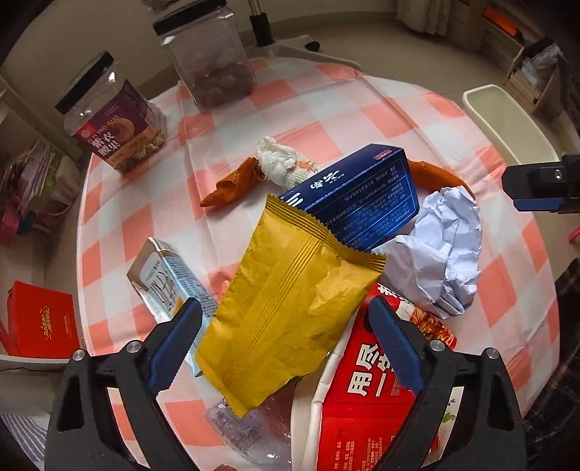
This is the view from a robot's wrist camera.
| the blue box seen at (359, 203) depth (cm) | 13.5 |
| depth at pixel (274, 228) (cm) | 12.5 |
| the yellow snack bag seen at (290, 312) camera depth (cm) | 10.5 |
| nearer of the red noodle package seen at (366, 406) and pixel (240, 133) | red noodle package seen at (366, 406) |
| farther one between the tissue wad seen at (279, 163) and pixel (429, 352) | tissue wad seen at (279, 163) |
